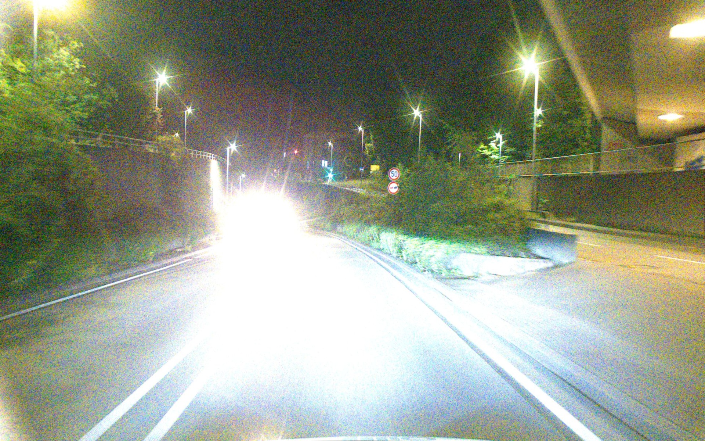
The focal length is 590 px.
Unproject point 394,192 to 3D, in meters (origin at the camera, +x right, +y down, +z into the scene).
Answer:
(1.71, -1.13, 28.39)

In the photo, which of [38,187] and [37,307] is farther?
[38,187]

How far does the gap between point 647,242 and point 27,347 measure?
18.5 meters

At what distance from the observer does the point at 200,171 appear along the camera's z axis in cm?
3538

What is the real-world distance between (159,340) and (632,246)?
50.4 ft

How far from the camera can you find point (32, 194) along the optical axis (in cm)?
1194

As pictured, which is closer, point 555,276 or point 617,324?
point 617,324

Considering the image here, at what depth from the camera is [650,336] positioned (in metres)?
6.61

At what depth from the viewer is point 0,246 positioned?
10054 mm

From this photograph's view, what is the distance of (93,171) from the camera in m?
16.0

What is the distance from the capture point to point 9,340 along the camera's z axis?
7320 millimetres

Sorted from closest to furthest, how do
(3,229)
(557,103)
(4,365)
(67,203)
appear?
(4,365), (3,229), (67,203), (557,103)

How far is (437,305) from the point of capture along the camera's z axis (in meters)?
10.3

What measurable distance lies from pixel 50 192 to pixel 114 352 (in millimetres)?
7624

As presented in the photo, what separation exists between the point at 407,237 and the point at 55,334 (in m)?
14.4

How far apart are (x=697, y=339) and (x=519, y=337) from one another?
6.29ft

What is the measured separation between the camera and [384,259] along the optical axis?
21.5 metres

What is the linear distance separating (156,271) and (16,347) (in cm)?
975

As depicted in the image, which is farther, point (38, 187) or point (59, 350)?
point (38, 187)

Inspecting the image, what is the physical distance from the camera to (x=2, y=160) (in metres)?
11.0

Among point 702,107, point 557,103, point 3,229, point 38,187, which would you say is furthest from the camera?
point 557,103

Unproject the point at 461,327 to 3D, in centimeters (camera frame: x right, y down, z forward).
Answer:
(143, 147, 824)

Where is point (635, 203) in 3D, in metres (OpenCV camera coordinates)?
(11.30, -0.52, 24.16)
